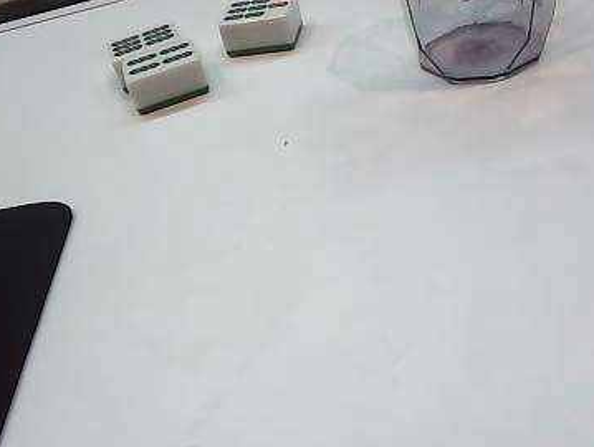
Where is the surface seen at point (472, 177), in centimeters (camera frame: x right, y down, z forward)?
(7.4, -1.9, 32.0)

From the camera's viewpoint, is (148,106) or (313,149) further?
(148,106)

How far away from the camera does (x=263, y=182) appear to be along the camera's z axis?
352 mm

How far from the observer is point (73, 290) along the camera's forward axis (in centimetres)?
32.0

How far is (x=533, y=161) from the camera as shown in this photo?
1.050 feet

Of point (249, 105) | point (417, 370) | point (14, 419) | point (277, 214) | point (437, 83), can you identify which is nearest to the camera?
point (417, 370)

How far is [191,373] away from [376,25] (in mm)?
266

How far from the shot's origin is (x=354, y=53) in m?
0.430

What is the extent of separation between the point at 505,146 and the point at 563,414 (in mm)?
139

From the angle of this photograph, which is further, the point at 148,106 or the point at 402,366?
the point at 148,106

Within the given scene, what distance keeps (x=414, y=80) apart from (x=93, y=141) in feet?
0.589

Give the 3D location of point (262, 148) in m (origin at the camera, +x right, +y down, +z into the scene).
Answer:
(-0.017, -0.038, 0.375)

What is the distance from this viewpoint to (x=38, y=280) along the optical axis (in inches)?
12.92

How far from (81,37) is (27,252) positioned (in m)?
0.248

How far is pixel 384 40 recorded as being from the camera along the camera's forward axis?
1.427 ft

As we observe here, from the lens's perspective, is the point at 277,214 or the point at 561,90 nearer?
the point at 277,214

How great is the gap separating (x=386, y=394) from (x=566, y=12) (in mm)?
266

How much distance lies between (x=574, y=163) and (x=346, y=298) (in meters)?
0.114

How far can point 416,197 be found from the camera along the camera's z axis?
318 millimetres

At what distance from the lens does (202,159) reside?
1.244 feet

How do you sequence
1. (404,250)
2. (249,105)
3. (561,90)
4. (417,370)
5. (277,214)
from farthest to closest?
(249,105)
(561,90)
(277,214)
(404,250)
(417,370)

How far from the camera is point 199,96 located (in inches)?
16.98

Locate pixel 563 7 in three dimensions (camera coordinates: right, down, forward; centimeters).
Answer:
(14.7, -11.9, 41.8)
